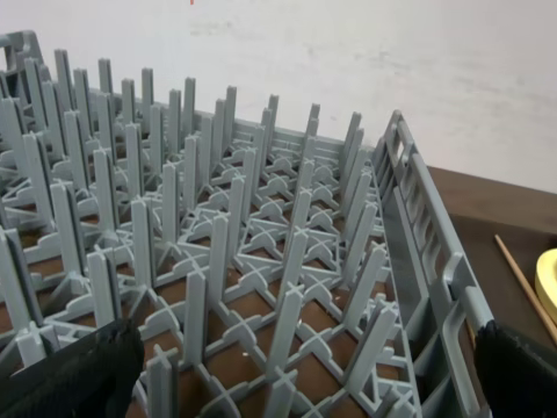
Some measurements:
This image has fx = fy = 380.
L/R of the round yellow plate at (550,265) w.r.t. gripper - Right
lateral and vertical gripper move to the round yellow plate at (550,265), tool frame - 273 millimetres right and 165 millimetres down
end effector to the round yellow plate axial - 274 millimetres
